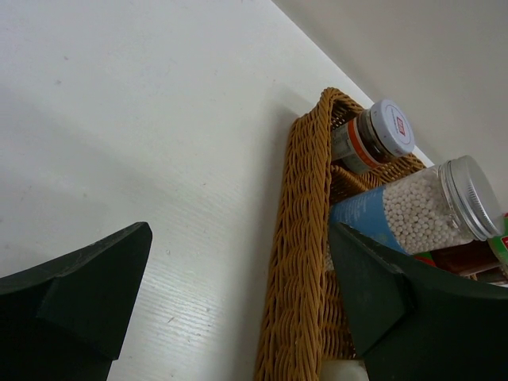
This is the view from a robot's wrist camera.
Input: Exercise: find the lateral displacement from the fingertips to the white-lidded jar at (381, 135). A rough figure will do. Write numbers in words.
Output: Five inches right
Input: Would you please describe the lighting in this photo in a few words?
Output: Rather dim, with soft shadows
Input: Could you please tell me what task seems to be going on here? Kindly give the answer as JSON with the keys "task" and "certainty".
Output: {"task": "picking up or placing a container in a wicker basket", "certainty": "likely"}
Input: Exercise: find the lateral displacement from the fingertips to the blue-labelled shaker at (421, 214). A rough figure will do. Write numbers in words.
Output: Five inches right
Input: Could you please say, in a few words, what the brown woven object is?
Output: A wicker basket
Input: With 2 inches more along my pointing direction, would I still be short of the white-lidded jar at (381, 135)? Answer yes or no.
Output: Yes
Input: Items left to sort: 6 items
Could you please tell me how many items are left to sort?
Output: 6 items
